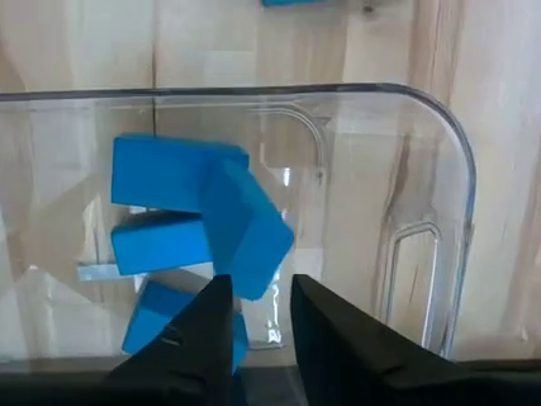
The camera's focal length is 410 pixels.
- up/down move to align with the blue block near 161,164 (tool frame): up 1.7 centimeters
- forward end effector travel left to the blue block near 161,164: 8.6 centimeters
- end effector lateral offset to the blue block near 161,164: left 4.2 centimeters
